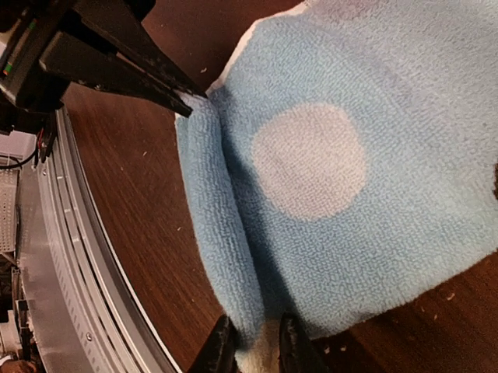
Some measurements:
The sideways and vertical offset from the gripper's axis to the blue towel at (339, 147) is 2.9 cm right and 6.3 cm up.
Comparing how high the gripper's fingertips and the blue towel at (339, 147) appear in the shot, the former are lower.
